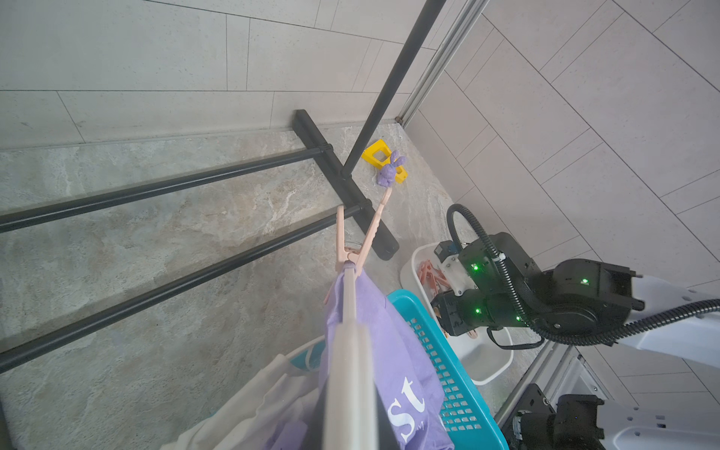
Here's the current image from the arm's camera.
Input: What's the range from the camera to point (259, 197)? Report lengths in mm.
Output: It's roughly 476 millimetres from the lens.
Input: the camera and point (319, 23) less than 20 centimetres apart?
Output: no
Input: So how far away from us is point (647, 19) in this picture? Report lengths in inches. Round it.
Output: Approximately 17 inches.
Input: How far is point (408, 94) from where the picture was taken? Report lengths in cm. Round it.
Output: The depth is 77 centimetres.
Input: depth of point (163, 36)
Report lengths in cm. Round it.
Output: Looks like 38 centimetres.
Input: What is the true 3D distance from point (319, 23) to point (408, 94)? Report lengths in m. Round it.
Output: The distance is about 0.39 metres.
